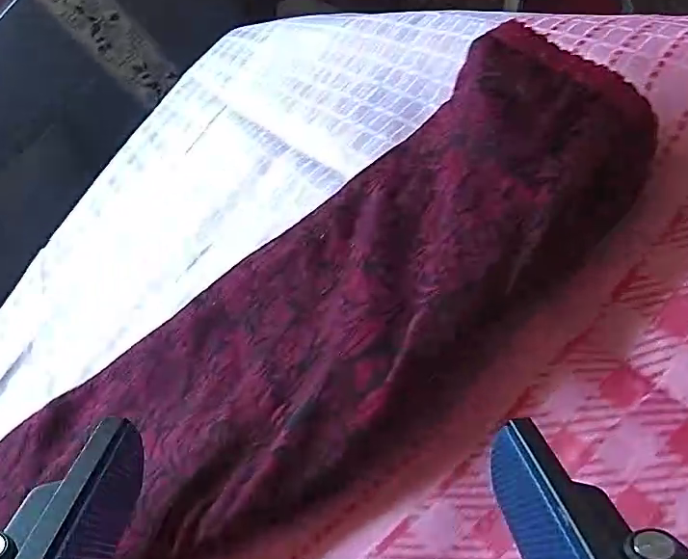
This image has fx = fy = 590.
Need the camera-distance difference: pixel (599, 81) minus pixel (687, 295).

2.8 centimetres

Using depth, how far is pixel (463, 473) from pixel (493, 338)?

4.5 centimetres

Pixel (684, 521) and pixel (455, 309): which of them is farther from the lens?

Pixel (455, 309)

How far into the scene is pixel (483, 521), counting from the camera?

15.1 centimetres

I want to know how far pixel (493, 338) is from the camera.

18.4 centimetres

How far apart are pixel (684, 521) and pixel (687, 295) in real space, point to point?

6.6 centimetres

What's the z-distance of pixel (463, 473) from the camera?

16.3 centimetres

